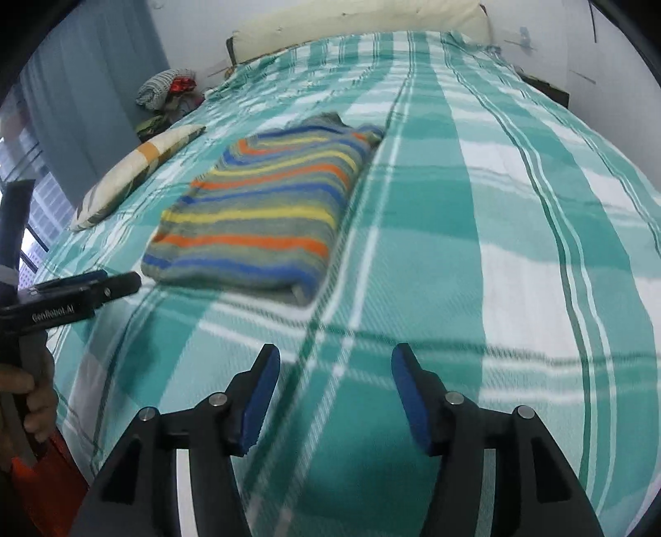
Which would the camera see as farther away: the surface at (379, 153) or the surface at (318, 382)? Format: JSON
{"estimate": "surface at (379, 153)"}

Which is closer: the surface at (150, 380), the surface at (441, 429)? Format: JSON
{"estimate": "surface at (441, 429)"}

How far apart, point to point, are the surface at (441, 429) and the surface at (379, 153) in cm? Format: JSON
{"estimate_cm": 23.9}

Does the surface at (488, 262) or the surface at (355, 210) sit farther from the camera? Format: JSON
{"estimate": "surface at (355, 210)"}

